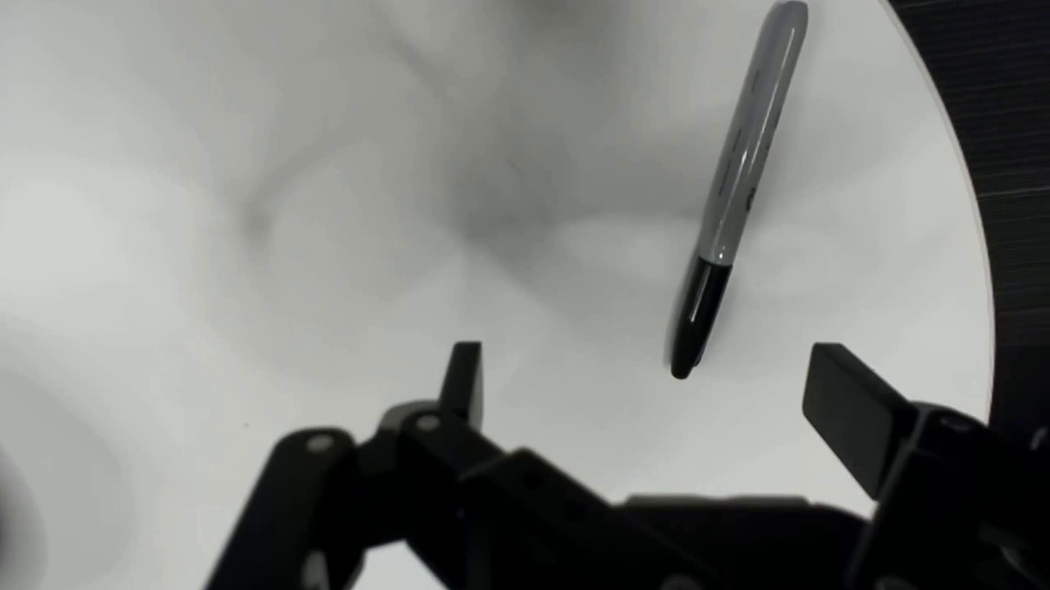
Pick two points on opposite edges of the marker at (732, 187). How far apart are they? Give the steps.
Physical size ≈ 1.6 cm
Endpoints: (712, 181), (754, 194)
Apparent size = sqrt((754 - 712)^2 + (194 - 181)^2) = 44 px
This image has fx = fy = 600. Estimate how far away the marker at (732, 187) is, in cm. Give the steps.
Depth = focal length * physical size / apparent size = 600 * 1.6 / 44 = 21.8 cm
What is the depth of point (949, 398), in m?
0.251
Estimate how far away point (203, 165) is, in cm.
22.2
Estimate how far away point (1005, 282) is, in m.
0.999
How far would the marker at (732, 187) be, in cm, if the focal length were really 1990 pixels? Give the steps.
Depth = focal length * physical size / apparent size = 1990 * 1.6 / 44 = 72.4 cm
